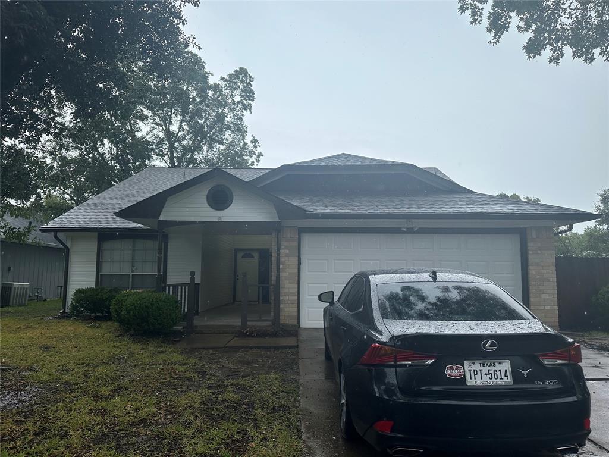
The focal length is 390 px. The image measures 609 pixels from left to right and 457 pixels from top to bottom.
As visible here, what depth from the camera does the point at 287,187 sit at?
459 inches

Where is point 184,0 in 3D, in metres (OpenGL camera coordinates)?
(-1.98, 3.76, -6.45)

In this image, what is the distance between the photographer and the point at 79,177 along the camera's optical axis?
24500 millimetres

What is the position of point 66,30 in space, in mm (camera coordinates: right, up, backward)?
(-3355, 2801, -5523)

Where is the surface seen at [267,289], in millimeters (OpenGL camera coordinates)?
(-1453, -2383, -15289)

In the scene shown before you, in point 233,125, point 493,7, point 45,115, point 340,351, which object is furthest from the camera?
point 233,125

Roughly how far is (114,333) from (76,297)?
3300 millimetres

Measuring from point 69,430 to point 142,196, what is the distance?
11101mm

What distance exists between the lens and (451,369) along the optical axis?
2.62 metres

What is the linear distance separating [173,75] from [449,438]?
742cm

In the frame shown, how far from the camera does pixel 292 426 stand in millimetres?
3770

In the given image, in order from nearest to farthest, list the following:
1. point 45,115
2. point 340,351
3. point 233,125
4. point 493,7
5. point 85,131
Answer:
1. point 340,351
2. point 45,115
3. point 85,131
4. point 493,7
5. point 233,125

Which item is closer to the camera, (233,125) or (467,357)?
(467,357)

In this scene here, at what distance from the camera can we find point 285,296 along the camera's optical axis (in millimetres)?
9125

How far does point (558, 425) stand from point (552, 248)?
7728mm

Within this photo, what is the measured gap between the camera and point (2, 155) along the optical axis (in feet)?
22.2

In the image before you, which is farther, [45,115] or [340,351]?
[45,115]

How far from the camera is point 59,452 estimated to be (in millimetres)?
3275

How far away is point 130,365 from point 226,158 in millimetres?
27495

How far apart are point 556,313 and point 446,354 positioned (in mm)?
8131

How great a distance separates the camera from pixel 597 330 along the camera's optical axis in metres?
9.41

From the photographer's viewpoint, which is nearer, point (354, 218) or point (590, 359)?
point (590, 359)

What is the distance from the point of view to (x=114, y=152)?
2580cm
